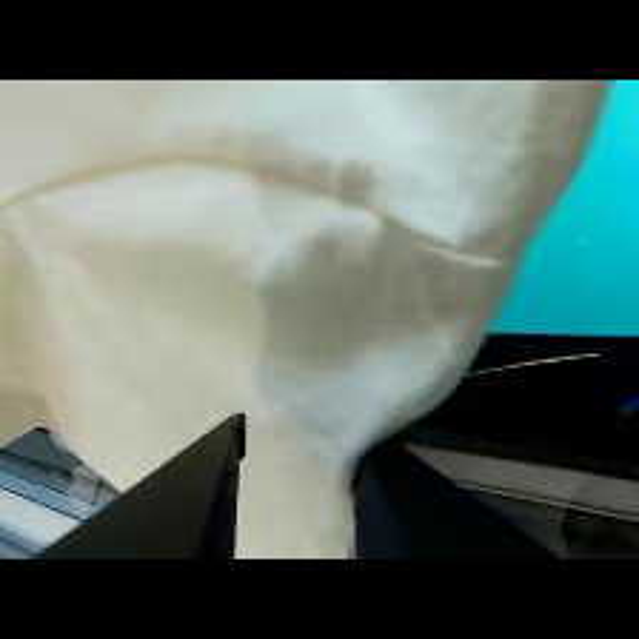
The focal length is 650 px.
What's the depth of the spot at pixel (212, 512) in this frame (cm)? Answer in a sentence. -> From the viewpoint of this photo, the spot at pixel (212, 512) is 12.6cm away.
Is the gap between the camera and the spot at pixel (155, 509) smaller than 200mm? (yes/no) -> yes
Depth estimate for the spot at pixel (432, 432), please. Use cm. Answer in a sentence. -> The spot at pixel (432, 432) lies at roughly 18.0cm from the camera.
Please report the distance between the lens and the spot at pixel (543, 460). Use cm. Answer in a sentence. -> From the viewpoint of this photo, the spot at pixel (543, 460) is 16.1cm away.
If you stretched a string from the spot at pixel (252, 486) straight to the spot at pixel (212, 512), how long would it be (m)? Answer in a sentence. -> A string stretched from the spot at pixel (252, 486) to the spot at pixel (212, 512) would measure 0.066m.
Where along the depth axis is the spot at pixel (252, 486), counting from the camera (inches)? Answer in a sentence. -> In camera coordinates, the spot at pixel (252, 486) has a depth of 7.5in.
